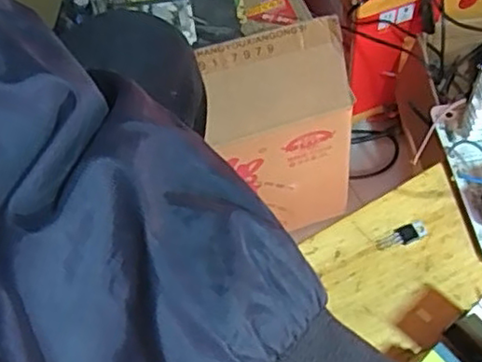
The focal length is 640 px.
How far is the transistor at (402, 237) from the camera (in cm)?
37.2
